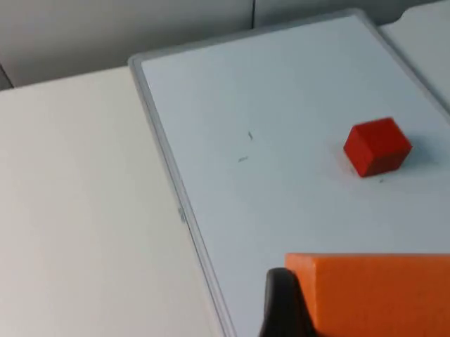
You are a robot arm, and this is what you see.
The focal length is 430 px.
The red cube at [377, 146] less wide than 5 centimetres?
no
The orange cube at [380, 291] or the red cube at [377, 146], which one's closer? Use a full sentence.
From the camera's viewpoint, the closer of the red cube at [377, 146] and the orange cube at [380, 291] is the orange cube.
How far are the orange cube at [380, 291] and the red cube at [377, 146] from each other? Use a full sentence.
Taking depth into account, the orange cube at [380, 291] and the red cube at [377, 146] are 42.9 centimetres apart.
